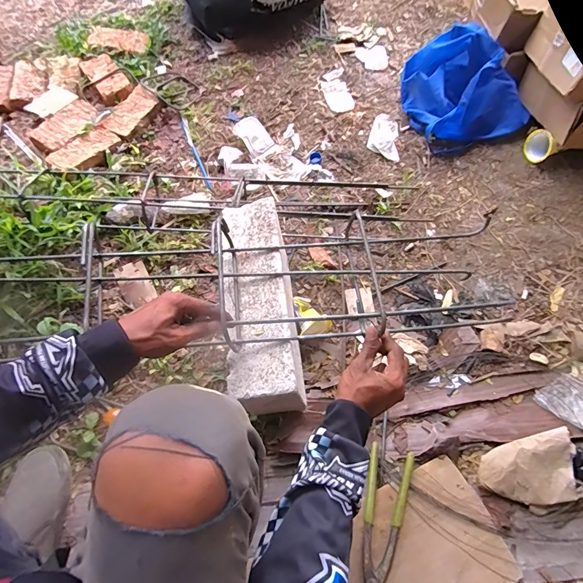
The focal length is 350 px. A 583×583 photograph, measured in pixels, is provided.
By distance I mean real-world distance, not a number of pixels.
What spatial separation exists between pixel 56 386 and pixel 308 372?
1.479ft

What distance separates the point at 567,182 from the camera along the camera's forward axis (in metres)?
0.829

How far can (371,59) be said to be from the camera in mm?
1033

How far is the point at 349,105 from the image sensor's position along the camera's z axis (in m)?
0.967

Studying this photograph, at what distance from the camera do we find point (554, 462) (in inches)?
21.87

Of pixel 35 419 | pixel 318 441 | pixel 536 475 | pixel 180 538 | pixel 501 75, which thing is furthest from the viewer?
pixel 501 75

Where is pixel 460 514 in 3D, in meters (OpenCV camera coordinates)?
(0.269, 0.355, 0.556)

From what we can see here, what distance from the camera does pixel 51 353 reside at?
0.345 m

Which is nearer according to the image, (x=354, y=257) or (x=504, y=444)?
(x=504, y=444)

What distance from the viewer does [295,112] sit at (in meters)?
0.967

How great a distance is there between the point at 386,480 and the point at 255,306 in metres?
0.380

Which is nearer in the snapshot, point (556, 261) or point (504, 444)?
point (504, 444)

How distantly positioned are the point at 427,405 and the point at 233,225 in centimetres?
49.2

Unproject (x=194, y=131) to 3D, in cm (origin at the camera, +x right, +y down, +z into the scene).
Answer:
(-25.6, -42.2, 92.2)

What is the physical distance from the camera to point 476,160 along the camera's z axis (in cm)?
88.2

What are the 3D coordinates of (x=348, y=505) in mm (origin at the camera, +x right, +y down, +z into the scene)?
(62, 232, 380)

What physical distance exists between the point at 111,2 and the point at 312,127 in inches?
32.64

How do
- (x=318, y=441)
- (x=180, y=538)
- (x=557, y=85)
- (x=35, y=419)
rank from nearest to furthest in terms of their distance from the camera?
1. (x=180, y=538)
2. (x=35, y=419)
3. (x=318, y=441)
4. (x=557, y=85)

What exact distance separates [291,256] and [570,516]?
2.189ft

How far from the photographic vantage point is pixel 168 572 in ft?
0.736

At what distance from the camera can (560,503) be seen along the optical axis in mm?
544

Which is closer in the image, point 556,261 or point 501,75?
point 556,261

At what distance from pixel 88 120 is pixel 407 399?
100.8 centimetres
